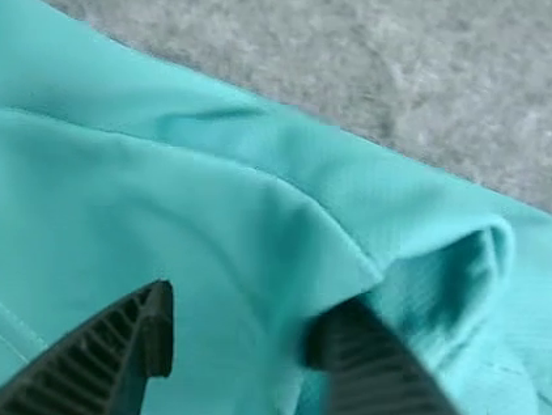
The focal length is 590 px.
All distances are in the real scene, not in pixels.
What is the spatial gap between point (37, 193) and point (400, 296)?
0.307ft

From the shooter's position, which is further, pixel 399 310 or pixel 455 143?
pixel 455 143

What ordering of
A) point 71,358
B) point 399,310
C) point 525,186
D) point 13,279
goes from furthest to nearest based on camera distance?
point 525,186 > point 13,279 > point 399,310 > point 71,358

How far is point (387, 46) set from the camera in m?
0.190

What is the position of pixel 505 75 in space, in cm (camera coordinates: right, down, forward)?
(7.0, -4.1, 18.9)

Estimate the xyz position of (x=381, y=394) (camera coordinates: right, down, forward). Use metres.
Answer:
(0.016, 0.028, 0.094)

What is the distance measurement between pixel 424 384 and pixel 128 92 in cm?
10.1

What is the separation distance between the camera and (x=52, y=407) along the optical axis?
8.9 centimetres

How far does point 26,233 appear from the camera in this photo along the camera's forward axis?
0.150 m

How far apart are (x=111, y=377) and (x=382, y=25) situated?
0.141 meters

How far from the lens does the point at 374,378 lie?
3.83 inches

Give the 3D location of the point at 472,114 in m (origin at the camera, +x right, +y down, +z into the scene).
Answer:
(0.060, -0.028, 0.186)

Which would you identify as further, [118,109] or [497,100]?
[497,100]

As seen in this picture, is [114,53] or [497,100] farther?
[497,100]

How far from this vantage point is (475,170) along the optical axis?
18.2cm

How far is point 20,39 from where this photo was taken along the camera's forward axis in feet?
0.518

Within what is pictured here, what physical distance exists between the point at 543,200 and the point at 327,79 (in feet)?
0.238

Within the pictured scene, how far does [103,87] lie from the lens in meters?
0.153

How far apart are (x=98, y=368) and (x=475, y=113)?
13.7 cm

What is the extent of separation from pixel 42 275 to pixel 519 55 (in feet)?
0.509

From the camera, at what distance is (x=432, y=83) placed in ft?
0.616

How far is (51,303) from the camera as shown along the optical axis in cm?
14.7

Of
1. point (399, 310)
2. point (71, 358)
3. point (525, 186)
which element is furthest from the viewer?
point (525, 186)
